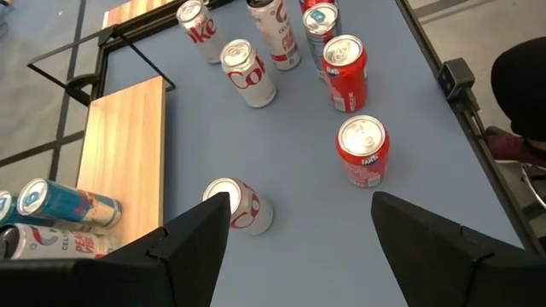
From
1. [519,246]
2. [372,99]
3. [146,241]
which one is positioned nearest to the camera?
[146,241]

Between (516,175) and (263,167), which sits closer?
(263,167)

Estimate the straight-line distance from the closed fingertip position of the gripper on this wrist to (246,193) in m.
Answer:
0.255

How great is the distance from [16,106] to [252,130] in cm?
273.7

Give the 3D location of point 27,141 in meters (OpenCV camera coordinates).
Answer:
(-1.843, -0.104, 2.027)

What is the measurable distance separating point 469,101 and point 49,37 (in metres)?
3.348

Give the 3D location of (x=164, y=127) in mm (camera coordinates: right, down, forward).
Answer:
(-223, -57, 552)

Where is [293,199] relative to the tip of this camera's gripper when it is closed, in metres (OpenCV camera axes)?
(0.019, 0.050, 0.333)

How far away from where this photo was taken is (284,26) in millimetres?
473

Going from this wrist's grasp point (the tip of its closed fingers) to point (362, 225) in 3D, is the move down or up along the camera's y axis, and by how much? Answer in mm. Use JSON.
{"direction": "down", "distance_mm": 81}

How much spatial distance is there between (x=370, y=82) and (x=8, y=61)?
11.410 feet

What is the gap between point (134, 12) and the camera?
77.1 cm

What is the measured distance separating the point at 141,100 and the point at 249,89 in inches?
10.28

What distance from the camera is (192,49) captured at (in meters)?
0.658

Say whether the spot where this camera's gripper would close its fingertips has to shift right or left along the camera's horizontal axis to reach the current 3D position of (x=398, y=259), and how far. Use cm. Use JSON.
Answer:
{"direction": "right", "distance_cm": 2.9}

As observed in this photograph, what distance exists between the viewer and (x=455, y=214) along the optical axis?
14.48 inches

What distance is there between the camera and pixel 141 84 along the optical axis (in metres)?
0.604

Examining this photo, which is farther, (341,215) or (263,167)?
(263,167)

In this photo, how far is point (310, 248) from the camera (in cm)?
40.6

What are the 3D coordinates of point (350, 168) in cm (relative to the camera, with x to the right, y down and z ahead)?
(9.7, 1.6, 35.9)

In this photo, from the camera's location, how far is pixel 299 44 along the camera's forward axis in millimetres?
567

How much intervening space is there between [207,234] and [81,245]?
1.386 feet

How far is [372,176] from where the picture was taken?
37.1cm

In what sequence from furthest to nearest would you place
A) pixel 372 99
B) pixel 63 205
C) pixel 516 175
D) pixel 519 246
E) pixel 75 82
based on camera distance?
pixel 516 175 → pixel 75 82 → pixel 372 99 → pixel 63 205 → pixel 519 246

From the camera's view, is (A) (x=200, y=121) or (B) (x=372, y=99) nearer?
(B) (x=372, y=99)

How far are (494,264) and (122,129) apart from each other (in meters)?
0.635

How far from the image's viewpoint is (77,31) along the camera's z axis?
241.3 cm
